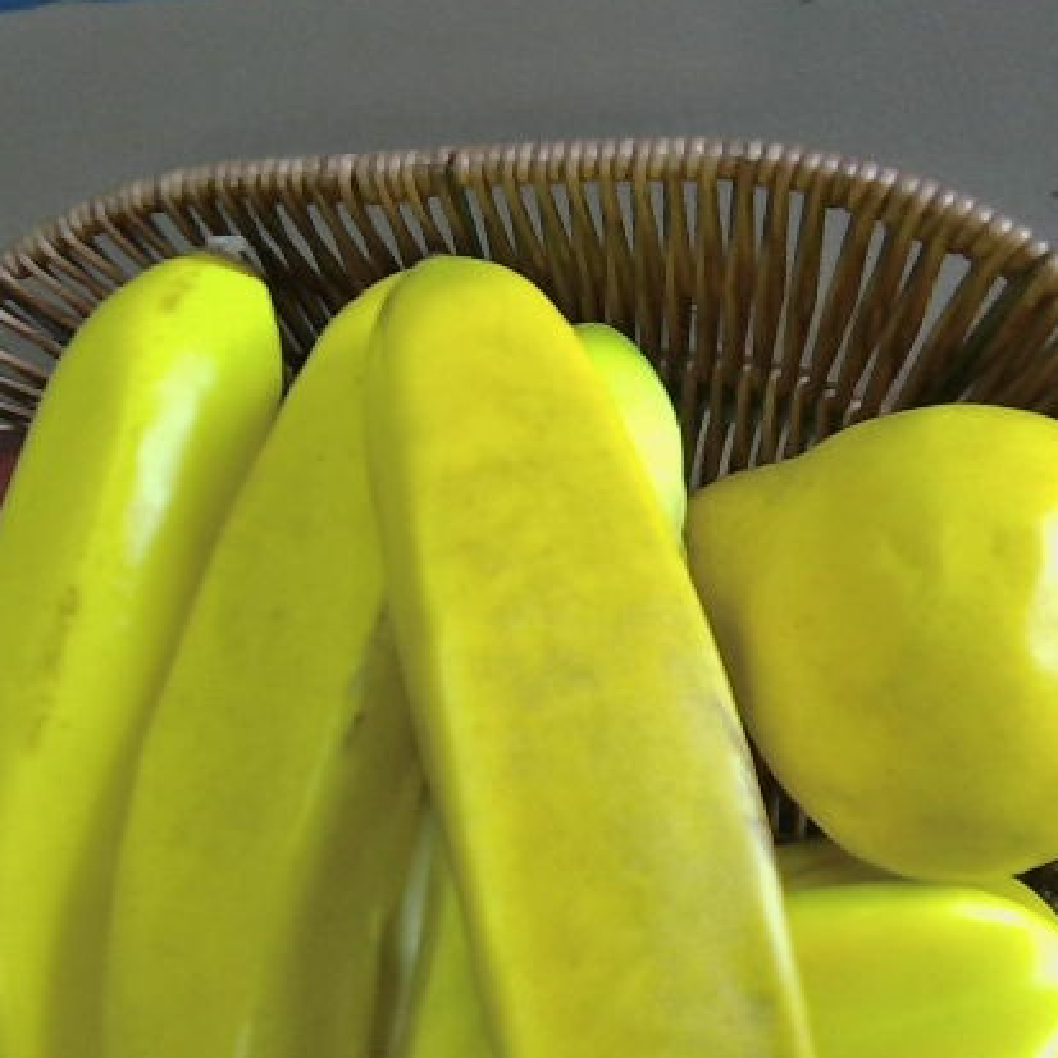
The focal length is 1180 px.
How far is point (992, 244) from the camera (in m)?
0.20
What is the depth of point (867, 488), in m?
0.18
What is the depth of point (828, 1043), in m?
0.19
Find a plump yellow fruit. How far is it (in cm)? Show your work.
Position in the image: (944, 590)
Edges: (883, 418), (1039, 863)
Apparent size = √((1039 - 883)² + (863 - 418)²) = 472 px
Physical size ≈ 7.3 cm
Depth = focal length × physical size / apparent size = 1180 × 7.3 / 472 = 18.2 cm
